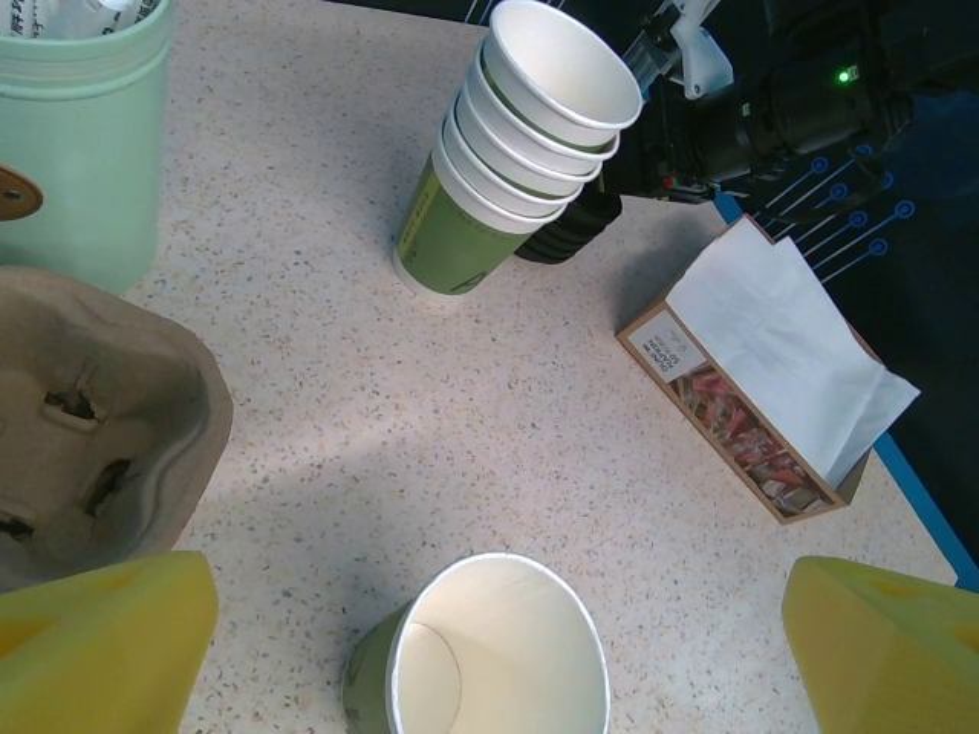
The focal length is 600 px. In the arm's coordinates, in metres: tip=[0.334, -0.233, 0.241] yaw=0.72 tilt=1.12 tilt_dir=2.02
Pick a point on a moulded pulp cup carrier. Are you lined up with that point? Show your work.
Moulded pulp cup carrier: pixel (92, 415)
Going straight down, the gripper lands at: (246, 686)
Offset right in the picture ≈ -0.088 m
Offset up in the picture ≈ 0.085 m
Picture right, in the arm's axes = (cos(yaw), sin(yaw)) = (cos(0.72), sin(0.72)) = (0.752, 0.659)
Picture up, in the arm's axes = (-sin(yaw), cos(yaw)) = (-0.659, 0.752)
Move = offset right * picture right + offset up * picture up = -0.088 * (0.752, 0.659) + 0.085 * (-0.659, 0.752) = (-0.122, 0.006) m
Goal = tip + move = (0.334, -0.233) + (-0.122, 0.006) = (0.212, -0.227) m
Distance to move = sqrt((-0.122)^2 + 0.006^2) = 0.122 m
Lined up (within 0.02 m)? 0.122 >= 0.02, so no
